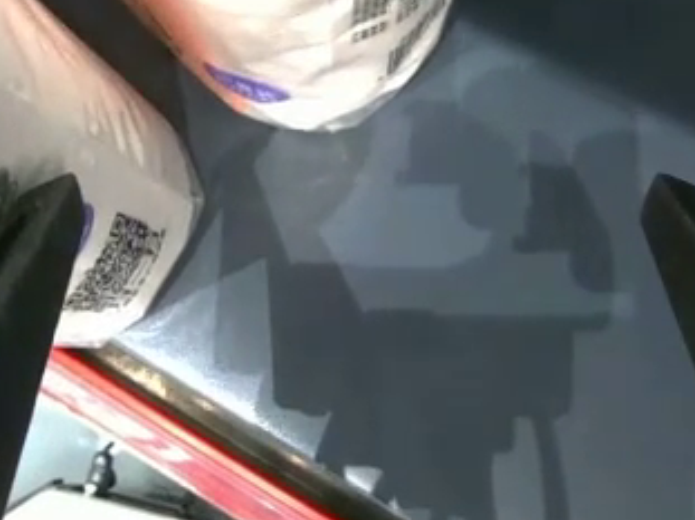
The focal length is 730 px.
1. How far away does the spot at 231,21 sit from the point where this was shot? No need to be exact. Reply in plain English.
The spot at 231,21 is at a depth of 15 cm.
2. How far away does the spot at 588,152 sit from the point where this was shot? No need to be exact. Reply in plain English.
The spot at 588,152 is at a depth of 22 cm.
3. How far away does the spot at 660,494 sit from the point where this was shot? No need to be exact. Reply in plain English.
The spot at 660,494 is at a depth of 20 cm.
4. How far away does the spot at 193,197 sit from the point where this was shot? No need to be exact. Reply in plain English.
The spot at 193,197 is at a depth of 20 cm.
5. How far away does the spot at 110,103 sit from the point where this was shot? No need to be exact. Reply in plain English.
The spot at 110,103 is at a depth of 15 cm.
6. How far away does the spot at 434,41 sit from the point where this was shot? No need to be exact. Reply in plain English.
The spot at 434,41 is at a depth of 21 cm.
